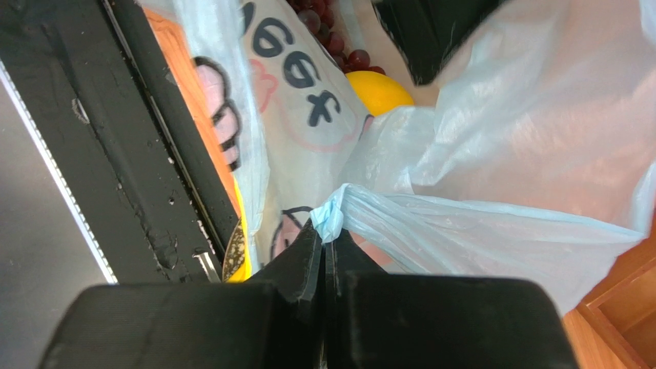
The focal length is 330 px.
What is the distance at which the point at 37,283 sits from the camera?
1.216 feet

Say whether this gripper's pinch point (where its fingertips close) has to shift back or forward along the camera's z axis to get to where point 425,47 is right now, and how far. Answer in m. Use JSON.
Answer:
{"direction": "forward", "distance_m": 0.041}

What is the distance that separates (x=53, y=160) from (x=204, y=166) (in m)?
0.16

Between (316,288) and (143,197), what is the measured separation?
33.4 cm

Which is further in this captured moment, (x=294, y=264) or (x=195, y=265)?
(x=195, y=265)

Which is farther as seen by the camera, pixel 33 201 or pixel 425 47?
pixel 33 201

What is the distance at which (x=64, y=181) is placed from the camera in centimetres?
35.2

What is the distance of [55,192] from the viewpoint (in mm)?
354

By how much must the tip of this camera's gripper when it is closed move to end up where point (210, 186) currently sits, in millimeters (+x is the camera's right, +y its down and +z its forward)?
(-120, -13, 203)

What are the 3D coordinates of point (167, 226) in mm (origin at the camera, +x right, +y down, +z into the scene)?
(-168, 46, 355)

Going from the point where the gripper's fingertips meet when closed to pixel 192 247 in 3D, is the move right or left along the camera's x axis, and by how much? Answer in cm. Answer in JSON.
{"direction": "left", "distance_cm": 14.2}

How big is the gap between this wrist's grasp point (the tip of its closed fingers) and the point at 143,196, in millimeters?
278

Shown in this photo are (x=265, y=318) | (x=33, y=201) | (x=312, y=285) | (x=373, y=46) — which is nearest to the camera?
(x=265, y=318)

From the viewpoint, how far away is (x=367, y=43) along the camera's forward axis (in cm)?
31.9

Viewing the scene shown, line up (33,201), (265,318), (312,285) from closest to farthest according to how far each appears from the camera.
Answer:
(265,318) → (312,285) → (33,201)

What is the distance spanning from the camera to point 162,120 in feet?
1.13

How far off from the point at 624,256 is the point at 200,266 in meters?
0.42

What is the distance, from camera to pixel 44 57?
1.095 feet

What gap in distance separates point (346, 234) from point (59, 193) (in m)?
0.38

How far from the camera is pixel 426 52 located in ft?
0.63

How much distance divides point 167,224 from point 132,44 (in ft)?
0.62

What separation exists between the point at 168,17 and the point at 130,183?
6.89 inches

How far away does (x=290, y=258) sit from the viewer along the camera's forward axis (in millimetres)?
94

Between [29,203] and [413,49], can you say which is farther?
[29,203]

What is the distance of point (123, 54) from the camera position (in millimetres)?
334

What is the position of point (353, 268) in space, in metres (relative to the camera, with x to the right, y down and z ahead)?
(0.008, 0.022, 0.085)

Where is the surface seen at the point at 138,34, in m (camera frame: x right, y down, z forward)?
(-0.188, -0.152, 0.333)
